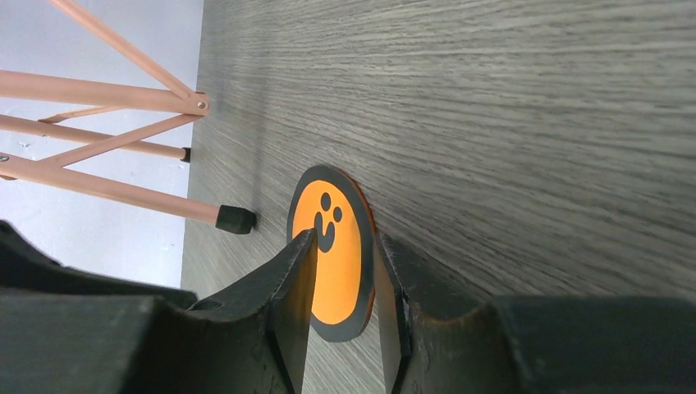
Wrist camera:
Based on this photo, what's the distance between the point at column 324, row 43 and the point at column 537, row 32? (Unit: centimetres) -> 12
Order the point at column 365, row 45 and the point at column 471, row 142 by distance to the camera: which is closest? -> point at column 471, row 142
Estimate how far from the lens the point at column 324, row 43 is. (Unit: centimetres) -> 19
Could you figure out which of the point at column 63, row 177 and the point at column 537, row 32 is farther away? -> point at column 63, row 177
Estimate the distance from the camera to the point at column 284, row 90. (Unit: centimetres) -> 23
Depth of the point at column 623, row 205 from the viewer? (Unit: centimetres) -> 8
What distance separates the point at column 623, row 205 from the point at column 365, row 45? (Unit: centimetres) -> 12
